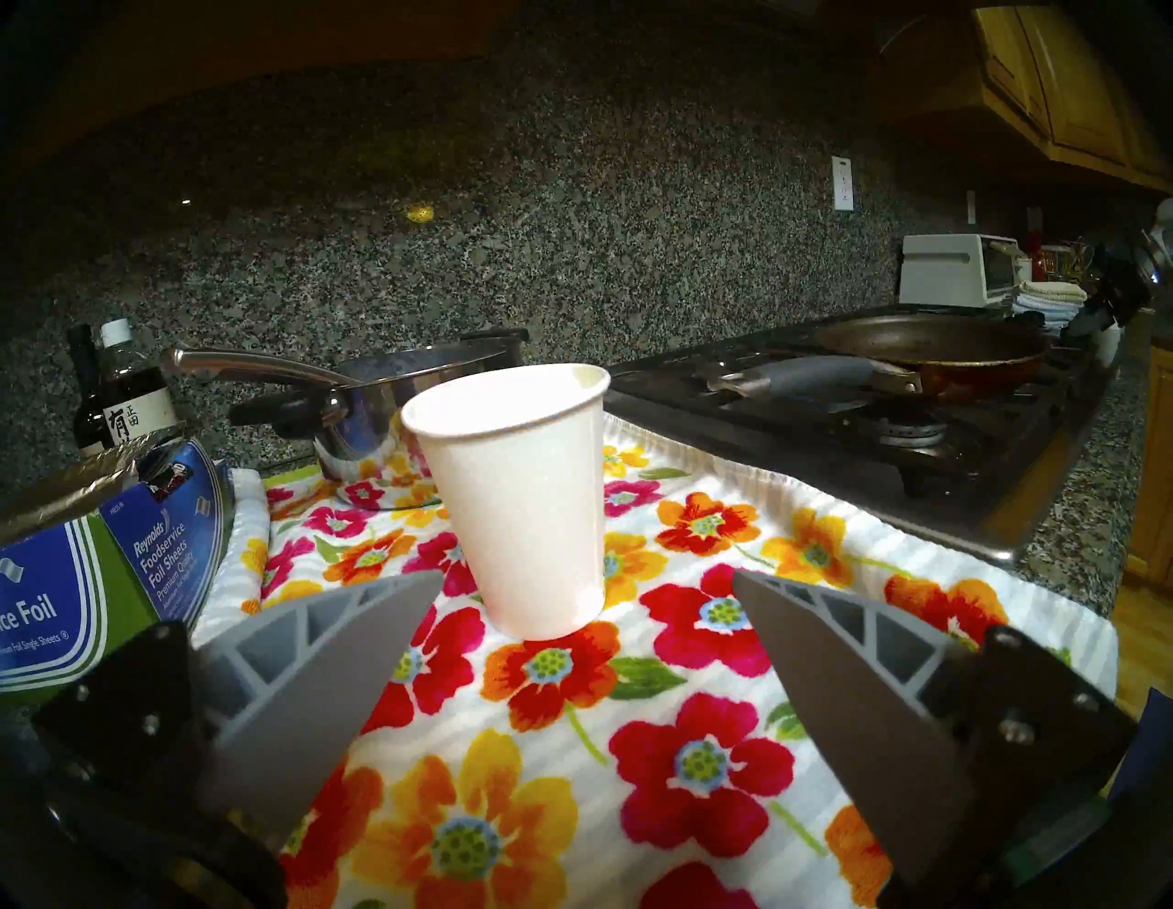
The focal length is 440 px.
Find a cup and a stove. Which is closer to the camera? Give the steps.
Cup: pixel (511, 440), depth ≈ 14.7 cm
Stove: pixel (967, 474), depth ≈ 22.2 cm
Depths: 14.7 < 22.2
Closer: cup
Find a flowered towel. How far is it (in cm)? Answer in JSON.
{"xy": [629, 762], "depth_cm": 13.1}
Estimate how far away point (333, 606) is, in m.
0.086
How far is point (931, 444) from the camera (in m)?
0.277
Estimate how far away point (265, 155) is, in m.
0.416
